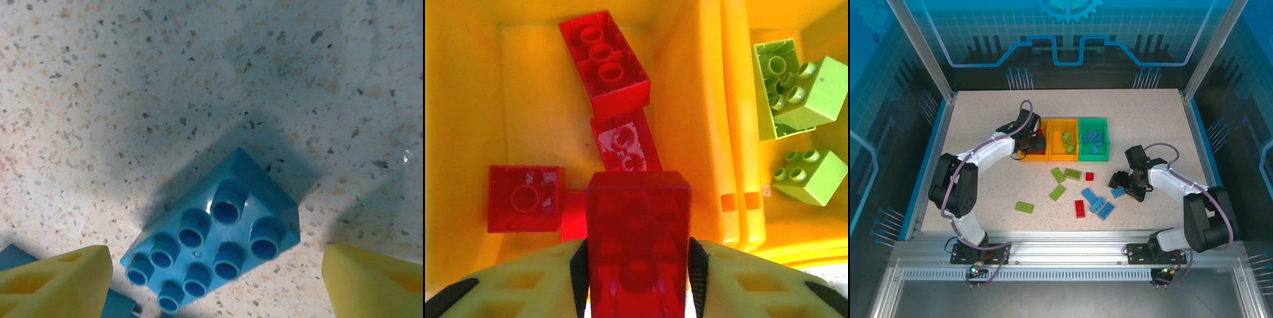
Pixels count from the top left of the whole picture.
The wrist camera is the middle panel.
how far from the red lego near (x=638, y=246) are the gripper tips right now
Close to 0.015 meters.
